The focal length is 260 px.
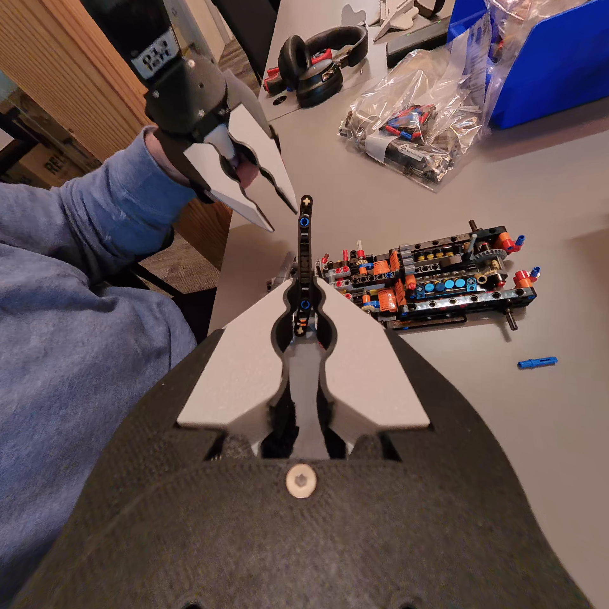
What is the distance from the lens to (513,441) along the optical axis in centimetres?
18.6

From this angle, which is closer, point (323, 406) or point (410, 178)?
point (323, 406)

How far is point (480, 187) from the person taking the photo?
0.959ft

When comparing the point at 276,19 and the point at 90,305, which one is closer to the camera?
the point at 90,305

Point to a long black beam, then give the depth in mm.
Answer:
(304, 250), 150 mm

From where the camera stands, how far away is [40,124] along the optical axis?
2.053 meters

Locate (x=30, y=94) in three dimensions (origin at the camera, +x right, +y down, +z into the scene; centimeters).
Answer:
(-46.5, -35.8, 43.5)

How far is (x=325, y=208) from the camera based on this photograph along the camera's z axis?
14.43 inches

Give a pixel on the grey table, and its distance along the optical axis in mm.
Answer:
(507, 412), 194 mm

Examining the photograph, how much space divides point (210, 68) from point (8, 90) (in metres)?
2.141

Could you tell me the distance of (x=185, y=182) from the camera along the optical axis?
1.046ft

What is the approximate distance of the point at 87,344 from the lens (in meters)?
0.267

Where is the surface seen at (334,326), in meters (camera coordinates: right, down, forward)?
(0.011, 0.008, 0.096)

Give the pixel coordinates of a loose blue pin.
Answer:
(537, 362)

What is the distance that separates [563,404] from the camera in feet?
0.607

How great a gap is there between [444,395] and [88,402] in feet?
1.008

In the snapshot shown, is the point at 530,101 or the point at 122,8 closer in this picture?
the point at 122,8

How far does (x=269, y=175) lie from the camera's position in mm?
231

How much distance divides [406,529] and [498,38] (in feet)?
1.850

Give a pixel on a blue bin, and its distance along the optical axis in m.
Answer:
(560, 72), 0.262 m

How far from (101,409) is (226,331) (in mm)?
250
